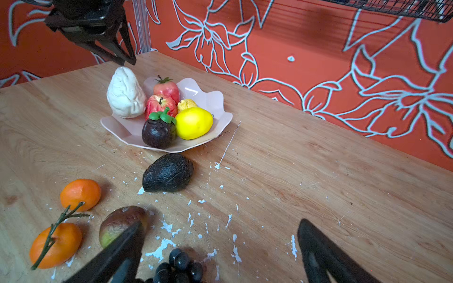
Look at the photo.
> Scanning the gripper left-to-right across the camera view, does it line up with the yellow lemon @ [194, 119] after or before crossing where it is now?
Before
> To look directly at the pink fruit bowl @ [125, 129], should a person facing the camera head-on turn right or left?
Right
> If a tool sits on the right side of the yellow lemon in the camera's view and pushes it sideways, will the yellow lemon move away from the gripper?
Yes
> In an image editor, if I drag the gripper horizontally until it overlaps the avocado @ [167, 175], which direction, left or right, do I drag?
Left
